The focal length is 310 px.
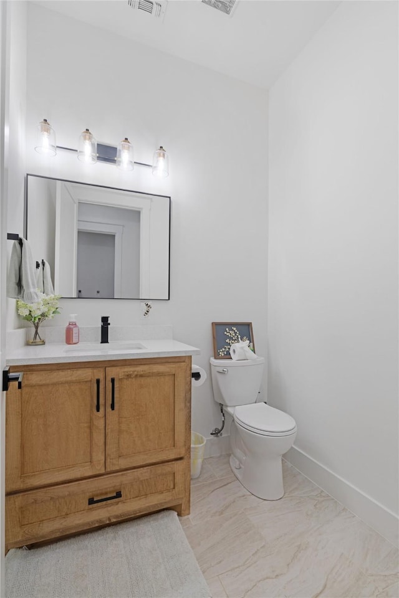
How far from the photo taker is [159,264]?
222 centimetres

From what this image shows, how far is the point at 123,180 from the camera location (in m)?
2.15

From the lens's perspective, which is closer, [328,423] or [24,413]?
[24,413]

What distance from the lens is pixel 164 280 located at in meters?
2.23

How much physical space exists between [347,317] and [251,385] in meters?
0.83

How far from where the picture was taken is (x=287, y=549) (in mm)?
1470

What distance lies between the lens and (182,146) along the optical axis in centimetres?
232

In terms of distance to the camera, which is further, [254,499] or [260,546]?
[254,499]

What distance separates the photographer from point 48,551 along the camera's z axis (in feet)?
4.64

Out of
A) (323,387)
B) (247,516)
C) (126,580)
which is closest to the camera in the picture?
(126,580)

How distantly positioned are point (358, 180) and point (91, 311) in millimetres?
1826

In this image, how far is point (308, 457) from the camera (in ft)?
6.84

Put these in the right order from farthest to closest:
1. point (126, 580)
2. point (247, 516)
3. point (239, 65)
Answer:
1. point (239, 65)
2. point (247, 516)
3. point (126, 580)

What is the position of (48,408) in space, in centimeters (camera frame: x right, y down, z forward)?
(-70, 51, 142)

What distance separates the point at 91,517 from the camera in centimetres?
150

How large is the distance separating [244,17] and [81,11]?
1058 millimetres

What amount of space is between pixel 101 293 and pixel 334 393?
1.63 meters

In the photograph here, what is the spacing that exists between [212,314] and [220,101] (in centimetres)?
170

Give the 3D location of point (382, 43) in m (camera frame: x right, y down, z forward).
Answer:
(0.98, -1.36, 1.64)

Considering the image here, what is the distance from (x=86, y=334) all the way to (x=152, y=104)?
171 cm

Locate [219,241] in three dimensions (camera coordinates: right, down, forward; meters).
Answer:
(0.16, -0.46, 2.43)

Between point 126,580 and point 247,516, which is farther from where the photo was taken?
point 247,516

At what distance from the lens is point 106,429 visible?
1.52 metres
